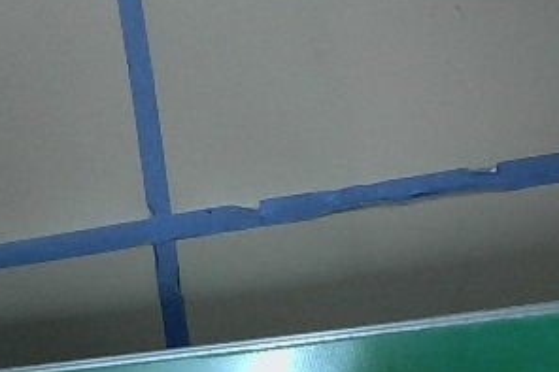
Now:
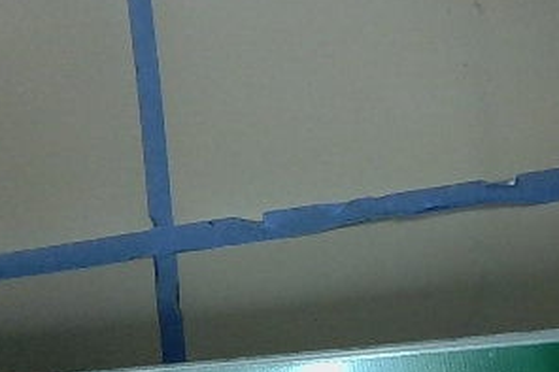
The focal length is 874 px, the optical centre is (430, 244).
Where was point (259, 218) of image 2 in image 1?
[256, 205]
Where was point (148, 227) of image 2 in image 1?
[147, 216]
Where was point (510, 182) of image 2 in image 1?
[492, 169]
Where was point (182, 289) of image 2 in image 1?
[182, 275]
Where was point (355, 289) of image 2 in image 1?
[350, 270]
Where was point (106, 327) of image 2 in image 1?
[109, 311]
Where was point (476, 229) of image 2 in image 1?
[461, 213]
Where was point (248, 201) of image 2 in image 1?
[244, 189]
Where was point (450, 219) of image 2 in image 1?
[437, 205]
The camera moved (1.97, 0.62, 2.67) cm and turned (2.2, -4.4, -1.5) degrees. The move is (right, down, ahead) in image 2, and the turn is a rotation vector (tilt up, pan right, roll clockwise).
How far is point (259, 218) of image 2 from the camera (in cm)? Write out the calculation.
Same point in image 1: (256, 205)
Lens distortion: small
Corrected for the turn = (256, 205) rotated by (-2.2, 4.4, 1.5) degrees = (326, 235)
Parallax in x = 326 - 259 = 67 px
Pixels from centre = 326 - 430 = -104 px
Depth = (focal length * move right - pixels from centre * move ahead) / parallax = (874 * 1.97 - (-104) * 2.67) / 67 = (1721.78 - (-277.68)) / 67 = 1999.46 / 67 = 29.8 cm
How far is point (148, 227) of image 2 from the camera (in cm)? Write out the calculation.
Same point in image 1: (147, 216)
Lens distortion: small
Corrected for the turn = (147, 216) rotated by (-2.2, 4.4, 1.5) degrees = (220, 243)
Parallax in x = 220 - 148 = 72 px
Pixels from centre = 220 - 430 = -210 px
Depth = (focal length * move right - pixels from centre * move ahead) / parallax = (874 * 1.97 - (-210) * 2.67) / 72 = (1721.78 - (-560.7)) / 72 = 2282.48 / 72 = 31.7 cm
